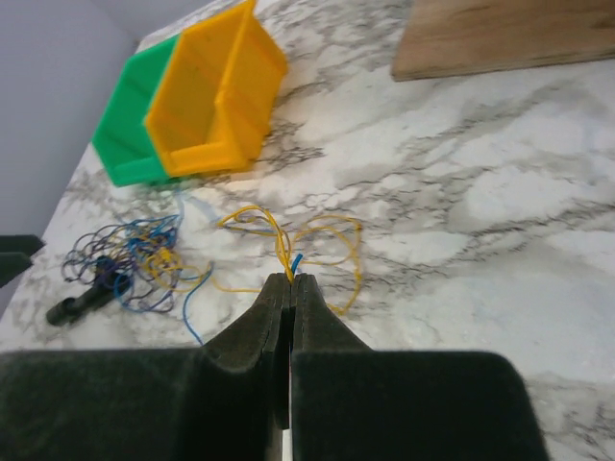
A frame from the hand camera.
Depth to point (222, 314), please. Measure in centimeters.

~35.5 centimeters

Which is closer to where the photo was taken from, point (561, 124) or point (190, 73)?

point (561, 124)

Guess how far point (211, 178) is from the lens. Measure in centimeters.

~44.8 centimeters

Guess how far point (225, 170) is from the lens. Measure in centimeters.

~44.0 centimeters

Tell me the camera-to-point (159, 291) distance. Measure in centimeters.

~41.9 centimeters

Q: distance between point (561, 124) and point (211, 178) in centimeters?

~34.8 centimeters

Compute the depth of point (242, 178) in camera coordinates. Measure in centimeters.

~41.8 centimeters

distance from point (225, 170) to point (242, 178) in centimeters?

~3.5 centimeters

